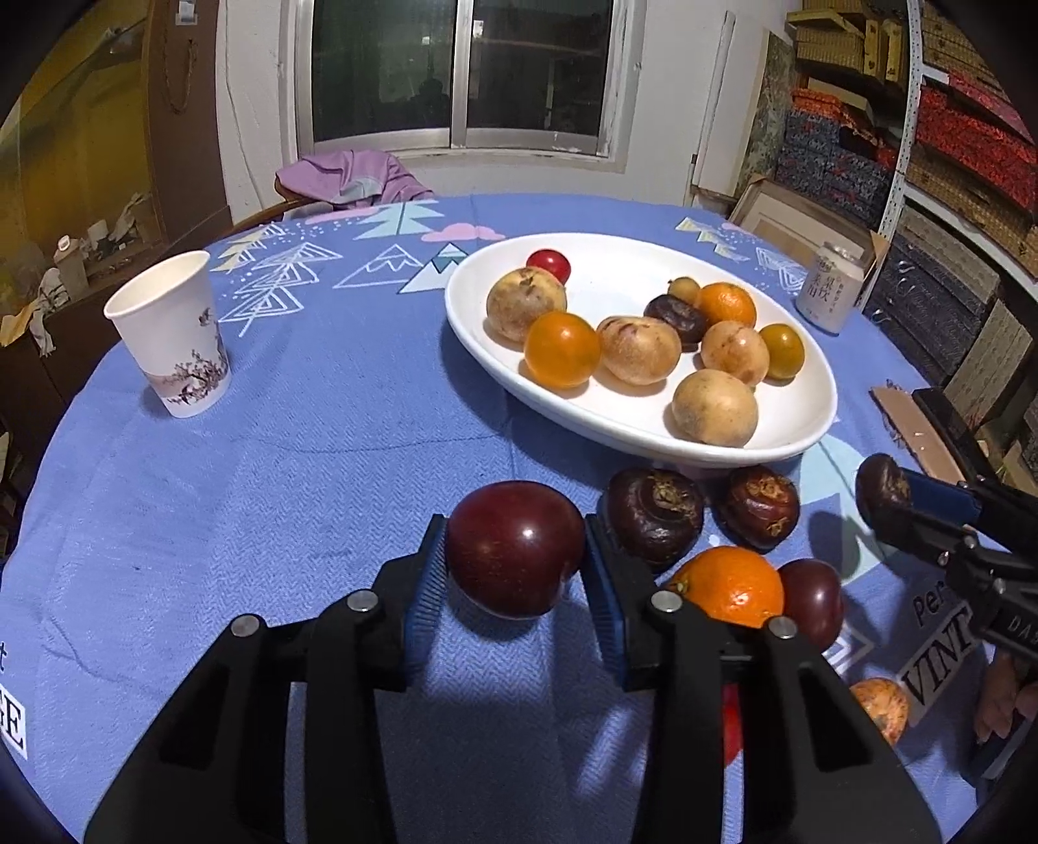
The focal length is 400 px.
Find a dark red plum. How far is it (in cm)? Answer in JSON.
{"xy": [514, 549], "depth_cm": 9.6}
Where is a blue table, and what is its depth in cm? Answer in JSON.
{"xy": [292, 468], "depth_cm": 16.7}
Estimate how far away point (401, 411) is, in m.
0.20
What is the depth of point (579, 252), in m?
0.31
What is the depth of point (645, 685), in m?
0.06
